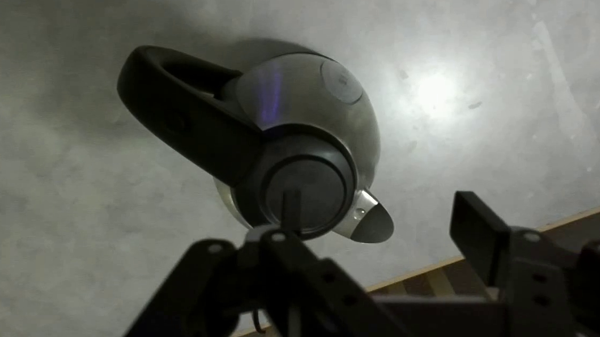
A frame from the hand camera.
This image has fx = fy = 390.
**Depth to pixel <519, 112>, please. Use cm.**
~45.2 cm.

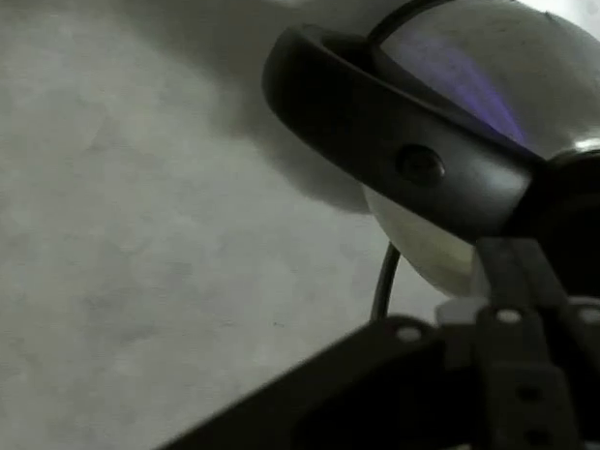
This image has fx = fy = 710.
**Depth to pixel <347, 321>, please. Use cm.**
~55.4 cm.

